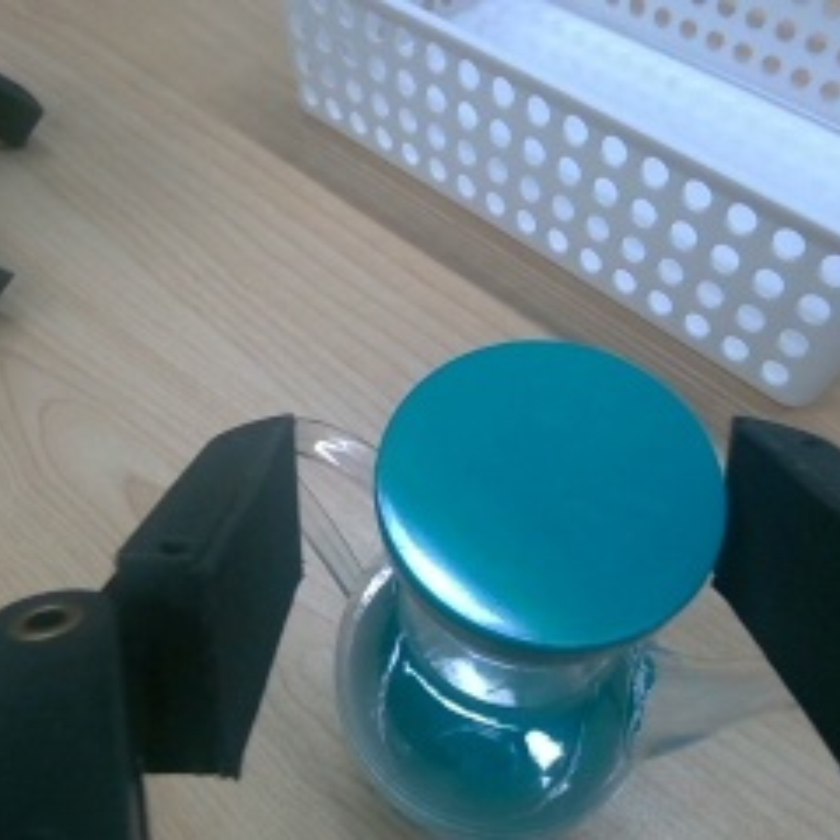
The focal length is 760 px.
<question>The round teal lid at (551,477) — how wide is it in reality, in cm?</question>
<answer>4 centimeters</answer>
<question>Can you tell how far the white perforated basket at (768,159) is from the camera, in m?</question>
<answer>0.31 meters</answer>
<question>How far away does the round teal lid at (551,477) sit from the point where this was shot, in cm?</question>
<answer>9 centimeters</answer>
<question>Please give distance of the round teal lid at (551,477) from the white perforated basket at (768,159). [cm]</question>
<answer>28 centimeters</answer>
